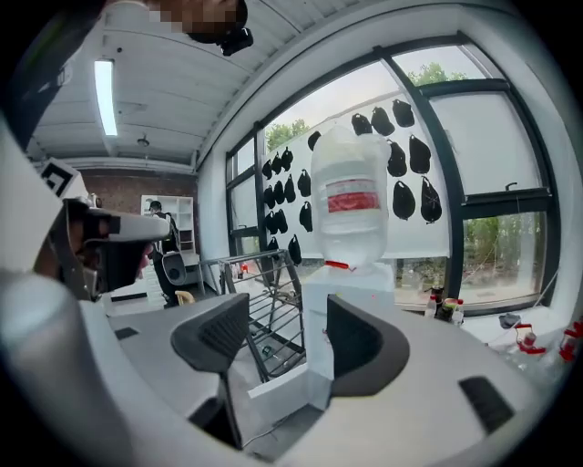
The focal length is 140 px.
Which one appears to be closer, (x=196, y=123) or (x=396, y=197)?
(x=396, y=197)

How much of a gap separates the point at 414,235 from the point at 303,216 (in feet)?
2.88

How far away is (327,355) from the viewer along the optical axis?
428 millimetres

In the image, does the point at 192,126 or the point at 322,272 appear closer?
the point at 322,272

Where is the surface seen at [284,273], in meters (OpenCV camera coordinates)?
(-0.079, 0.477, 1.468)

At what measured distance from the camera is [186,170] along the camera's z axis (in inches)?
89.53

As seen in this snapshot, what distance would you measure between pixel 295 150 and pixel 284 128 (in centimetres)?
39.7

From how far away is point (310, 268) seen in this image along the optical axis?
123.9 cm

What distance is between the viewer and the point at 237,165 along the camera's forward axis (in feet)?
6.87

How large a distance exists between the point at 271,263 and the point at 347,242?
4.154 ft

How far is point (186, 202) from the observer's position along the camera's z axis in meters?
2.31

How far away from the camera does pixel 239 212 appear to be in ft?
6.47

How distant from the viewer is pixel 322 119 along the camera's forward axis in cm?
104.0

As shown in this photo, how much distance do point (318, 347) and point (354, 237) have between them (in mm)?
466

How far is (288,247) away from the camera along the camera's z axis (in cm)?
139.7

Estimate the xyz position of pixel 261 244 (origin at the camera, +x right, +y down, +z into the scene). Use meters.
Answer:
(-0.344, 0.174, 1.548)

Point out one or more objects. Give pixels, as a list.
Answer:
- dispenser (348, 297)

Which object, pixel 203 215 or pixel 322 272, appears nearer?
pixel 322 272
